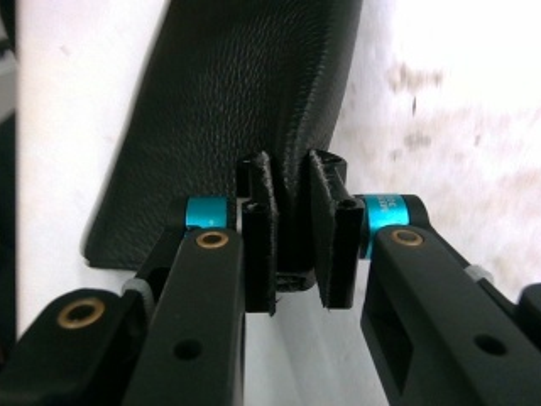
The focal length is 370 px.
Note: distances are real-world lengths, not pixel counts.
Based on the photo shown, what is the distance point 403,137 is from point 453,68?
4.0cm

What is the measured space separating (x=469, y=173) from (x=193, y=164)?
9.6 cm

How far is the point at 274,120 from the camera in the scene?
4.77 inches

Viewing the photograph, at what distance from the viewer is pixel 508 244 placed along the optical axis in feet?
0.385

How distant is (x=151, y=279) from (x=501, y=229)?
4.28 inches

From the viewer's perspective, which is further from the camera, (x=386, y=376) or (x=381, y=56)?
(x=381, y=56)

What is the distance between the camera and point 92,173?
16.0cm

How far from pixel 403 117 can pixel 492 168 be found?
0.119 ft

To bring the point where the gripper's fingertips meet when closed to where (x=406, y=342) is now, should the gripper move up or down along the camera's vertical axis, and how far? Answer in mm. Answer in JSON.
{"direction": "down", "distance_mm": 17}

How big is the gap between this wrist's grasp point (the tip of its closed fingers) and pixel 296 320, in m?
0.030

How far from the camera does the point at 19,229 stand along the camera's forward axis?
0.512ft

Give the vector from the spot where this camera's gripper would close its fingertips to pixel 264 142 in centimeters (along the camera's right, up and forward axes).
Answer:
(-0.7, 2.8, 0.8)

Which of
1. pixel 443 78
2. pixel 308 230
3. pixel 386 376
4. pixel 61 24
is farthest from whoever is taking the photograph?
pixel 61 24

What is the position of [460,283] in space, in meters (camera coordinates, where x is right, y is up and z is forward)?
(0.032, -0.014, 0.064)

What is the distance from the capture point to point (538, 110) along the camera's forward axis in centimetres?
13.6

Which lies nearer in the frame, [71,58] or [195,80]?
[195,80]

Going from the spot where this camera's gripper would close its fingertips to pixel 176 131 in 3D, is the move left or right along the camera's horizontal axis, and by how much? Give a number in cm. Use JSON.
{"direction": "left", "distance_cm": 4.0}

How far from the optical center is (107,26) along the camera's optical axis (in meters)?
0.202

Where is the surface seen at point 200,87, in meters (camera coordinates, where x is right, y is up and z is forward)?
(-0.027, 0.045, 0.142)

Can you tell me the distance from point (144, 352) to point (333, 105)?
101 millimetres

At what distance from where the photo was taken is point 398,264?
6.9 cm

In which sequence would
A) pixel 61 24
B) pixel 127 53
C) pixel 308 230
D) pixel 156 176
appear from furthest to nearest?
1. pixel 61 24
2. pixel 127 53
3. pixel 156 176
4. pixel 308 230

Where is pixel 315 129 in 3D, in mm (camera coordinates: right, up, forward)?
(14, 23, 114)

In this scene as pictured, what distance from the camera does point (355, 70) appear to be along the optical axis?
15.8 centimetres

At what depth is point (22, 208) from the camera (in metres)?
0.160

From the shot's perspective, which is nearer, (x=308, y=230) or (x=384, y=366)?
(x=384, y=366)

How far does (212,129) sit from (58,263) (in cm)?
8.4
